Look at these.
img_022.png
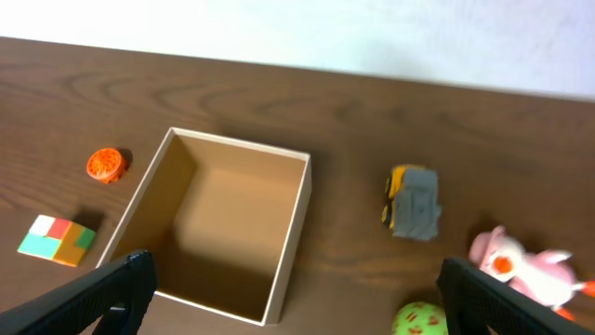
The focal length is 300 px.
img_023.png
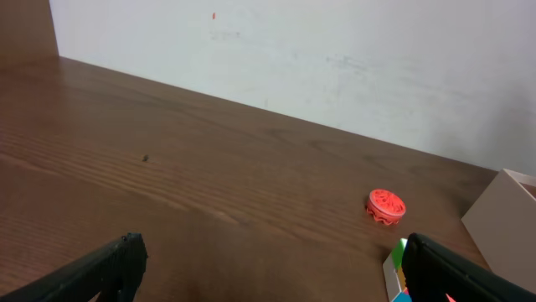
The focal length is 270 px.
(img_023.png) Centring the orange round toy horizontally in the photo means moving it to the left.
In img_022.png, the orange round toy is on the left.
